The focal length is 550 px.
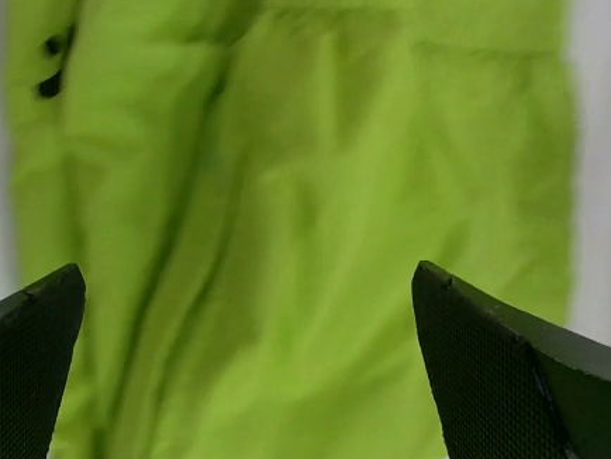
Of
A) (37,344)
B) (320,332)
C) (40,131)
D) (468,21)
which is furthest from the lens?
(468,21)

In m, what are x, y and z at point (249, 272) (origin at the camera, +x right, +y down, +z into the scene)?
(-0.023, 0.017, 0.212)

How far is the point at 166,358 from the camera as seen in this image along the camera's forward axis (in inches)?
8.16

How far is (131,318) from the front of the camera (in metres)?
0.211

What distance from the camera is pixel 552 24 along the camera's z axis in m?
0.333

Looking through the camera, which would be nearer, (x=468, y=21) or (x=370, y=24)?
(x=370, y=24)

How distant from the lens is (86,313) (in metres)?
0.203

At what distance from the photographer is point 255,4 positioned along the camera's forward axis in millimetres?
237

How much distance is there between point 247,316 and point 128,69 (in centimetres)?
10.6

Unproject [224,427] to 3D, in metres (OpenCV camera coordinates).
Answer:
(-0.032, 0.077, 0.214)

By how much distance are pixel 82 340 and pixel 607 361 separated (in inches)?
6.94

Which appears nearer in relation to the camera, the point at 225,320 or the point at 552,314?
the point at 225,320

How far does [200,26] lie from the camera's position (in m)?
0.226

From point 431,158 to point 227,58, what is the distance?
10.6 centimetres

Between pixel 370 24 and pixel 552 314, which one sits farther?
pixel 552 314

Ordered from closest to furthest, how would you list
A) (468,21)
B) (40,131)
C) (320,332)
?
(40,131) → (320,332) → (468,21)

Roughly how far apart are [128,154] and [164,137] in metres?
0.016

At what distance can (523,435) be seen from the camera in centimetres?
9.6

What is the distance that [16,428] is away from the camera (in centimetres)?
10.4

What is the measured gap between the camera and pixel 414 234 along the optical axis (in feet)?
0.872

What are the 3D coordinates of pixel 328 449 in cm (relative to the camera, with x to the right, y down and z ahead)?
(0.9, 10.0, 25.5)

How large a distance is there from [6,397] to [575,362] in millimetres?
98

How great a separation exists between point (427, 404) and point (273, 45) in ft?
0.640
